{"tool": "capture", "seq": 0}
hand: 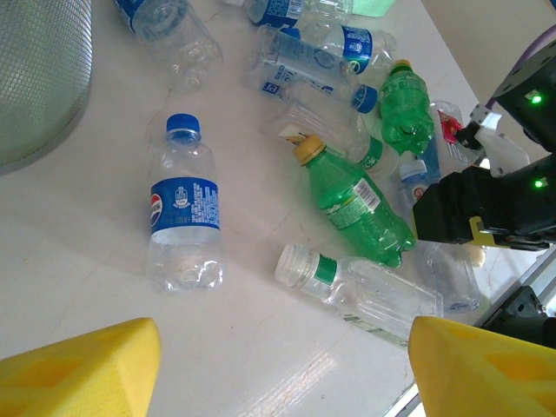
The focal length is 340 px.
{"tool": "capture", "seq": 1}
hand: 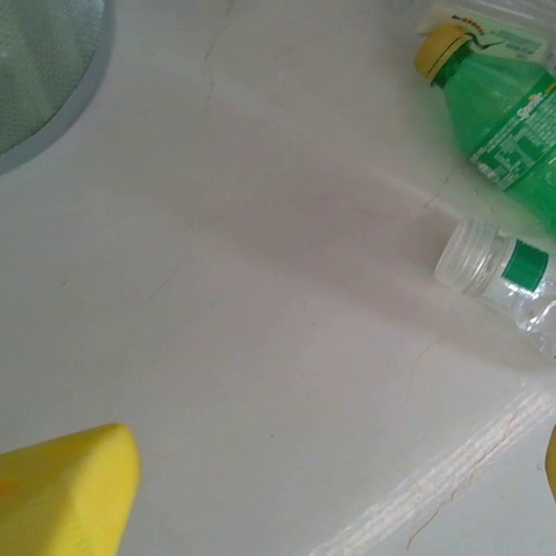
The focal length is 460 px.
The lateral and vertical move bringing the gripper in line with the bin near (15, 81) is 15 cm left and 6 cm up.
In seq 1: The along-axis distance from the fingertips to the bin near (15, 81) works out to 16 cm.
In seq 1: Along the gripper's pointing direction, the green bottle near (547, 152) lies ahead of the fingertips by 17 cm.
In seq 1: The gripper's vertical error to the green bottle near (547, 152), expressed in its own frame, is 3 cm up.
